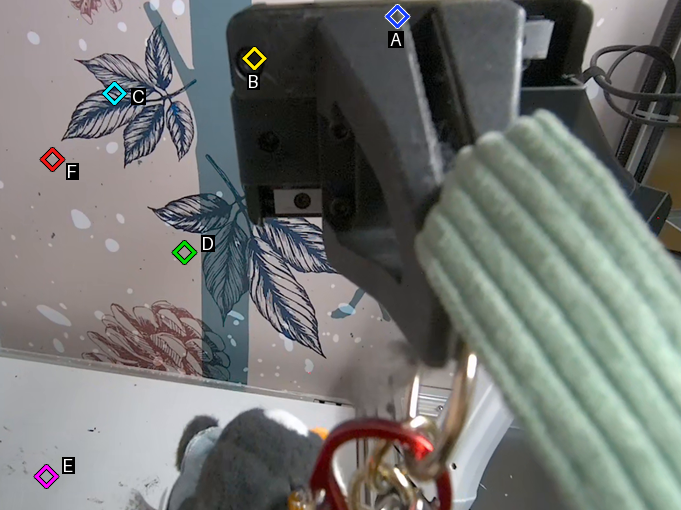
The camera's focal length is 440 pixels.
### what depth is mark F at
Close to 65 cm.

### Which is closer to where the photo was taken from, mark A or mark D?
Mark A, by the look of it.

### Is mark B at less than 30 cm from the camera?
yes

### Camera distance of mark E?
It's 54 cm away.

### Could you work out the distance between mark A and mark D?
It comes to 67 cm.

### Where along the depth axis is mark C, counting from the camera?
Maybe 61 cm.

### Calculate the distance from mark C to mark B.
They're about 60 cm apart.

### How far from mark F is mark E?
Looks like 43 cm.

